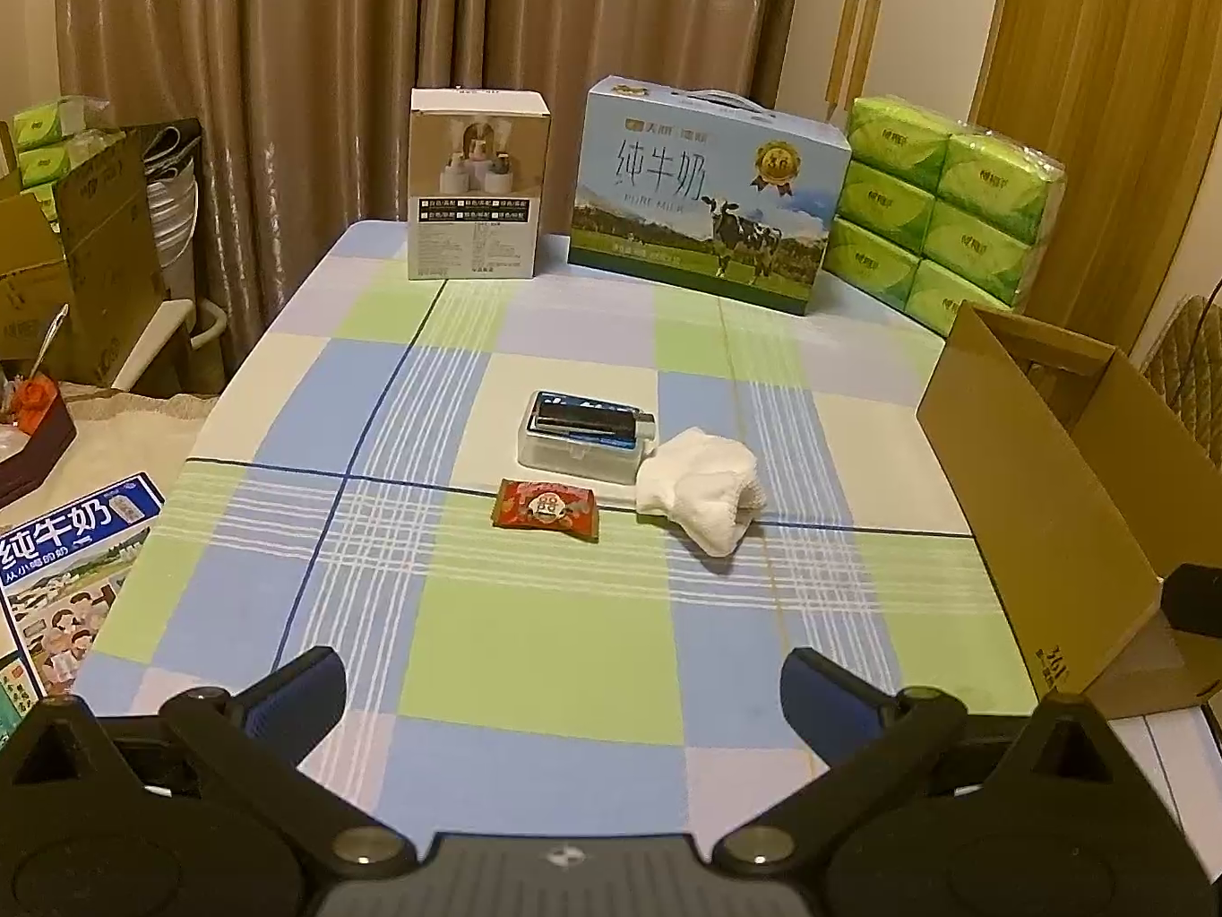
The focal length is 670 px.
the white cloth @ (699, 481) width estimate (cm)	8.2
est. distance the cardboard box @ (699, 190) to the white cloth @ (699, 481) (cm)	36.9
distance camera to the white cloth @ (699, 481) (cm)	40.9
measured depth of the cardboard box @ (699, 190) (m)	0.620
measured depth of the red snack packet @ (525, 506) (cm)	42.8
